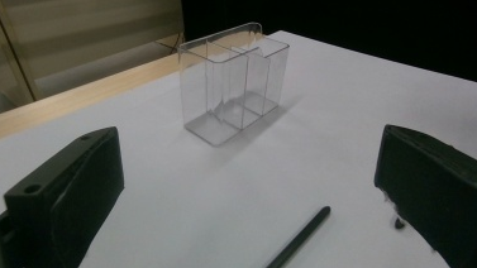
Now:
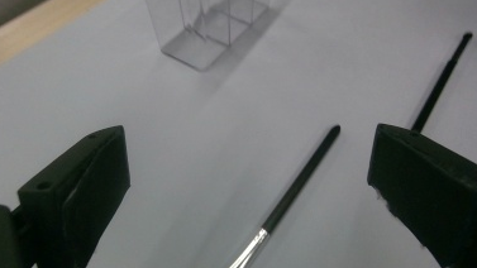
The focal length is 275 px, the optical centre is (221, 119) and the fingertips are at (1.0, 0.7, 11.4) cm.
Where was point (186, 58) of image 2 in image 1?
[204, 135]
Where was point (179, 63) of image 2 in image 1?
[197, 138]
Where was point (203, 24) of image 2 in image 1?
[221, 111]
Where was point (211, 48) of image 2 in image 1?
[226, 130]
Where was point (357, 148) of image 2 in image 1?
[345, 229]
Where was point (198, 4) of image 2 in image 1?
[220, 95]
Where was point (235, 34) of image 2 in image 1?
[248, 122]
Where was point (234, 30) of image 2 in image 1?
[247, 119]
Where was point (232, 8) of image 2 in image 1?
[247, 101]
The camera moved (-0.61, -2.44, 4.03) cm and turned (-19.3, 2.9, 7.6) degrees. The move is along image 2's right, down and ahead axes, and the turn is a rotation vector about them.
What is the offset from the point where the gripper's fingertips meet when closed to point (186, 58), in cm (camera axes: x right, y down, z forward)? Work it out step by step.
Same point in image 1: (204, 135)
Lens distortion: small
Corrected for the turn = (204, 135) rotated by (19.3, -2.9, -7.6) degrees = (185, 44)
Parallax in y = 44 - 58 = -14 px
Pixels from centre = 44 - 119 = -75 px
Depth = (focal length · move down - pixels from centre · move ahead) / parallax = (275 · (-2.44) - (-75) · 4.03) / (-14) = (-671 - (-302.25)) / (-14) = -368.75 / (-14) = 26.3 cm
Right of the camera = (x - centre x) · depth / focal length = (186 - 221) · 26.3 / 275 = -3.3 cm
Down from the camera = (y - centre y) · depth / focal length = (58 - 119) · 26.3 / 275 = -5.8 cm
Offset = (right, down, depth) - fingertips = (-3.3, -5.8, 26.3) - (1.0, 0.7, 11.4) = (-4.3, -6.5, 14.9) cm
Between the fingers? no
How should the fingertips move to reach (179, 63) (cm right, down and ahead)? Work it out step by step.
Same point in image 1: (197, 138)
Lens distortion: small
Corrected for the turn = (197, 138) rotated by (19.3, -2.9, -7.6) degrees = (178, 48)
Parallax in y = 48 - 63 = -15 px
Pixels from centre = 48 - 119 = -71 px
Depth = (focal length · move down - pixels from centre · move ahead) / parallax = (275 · (-2.44) - (-71) · 4.03) / (-15) = (-671 - (-286.13)) / (-15) = -384.87 / (-15) = 25.7 cm
Right of the camera = (x - centre x) · depth / focal length = (179 - 221) · 25.7 / 275 = -3.9 cm
Down from the camera = (y - centre y) · depth / focal length = (63 - 119) · 25.7 / 275 = -5.2 cm
Offset = (right, down, depth) - fingertips = (-3.9, -5.2, 25.7) - (1.0, 0.7, 11.4) = (-4.9, -5.9, 14.3) cm
Between the fingers? no
